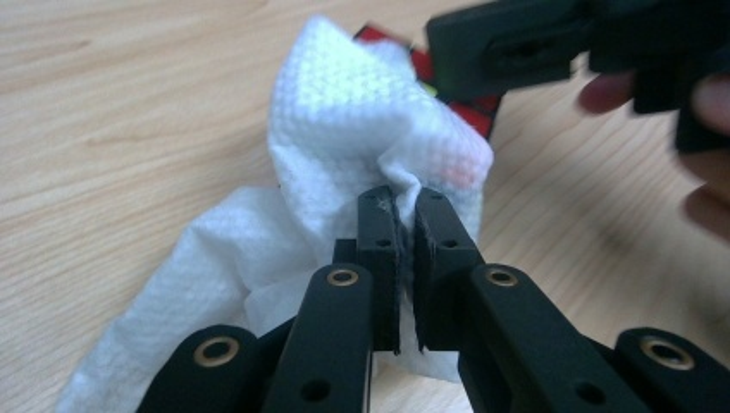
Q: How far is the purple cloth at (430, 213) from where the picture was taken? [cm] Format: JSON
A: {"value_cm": null}
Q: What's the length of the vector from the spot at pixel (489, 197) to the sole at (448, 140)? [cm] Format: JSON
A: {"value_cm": null}
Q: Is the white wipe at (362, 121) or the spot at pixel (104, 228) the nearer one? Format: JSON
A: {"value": "white wipe at (362, 121)"}
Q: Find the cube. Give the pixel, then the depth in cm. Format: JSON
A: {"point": [476, 110], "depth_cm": 12.2}
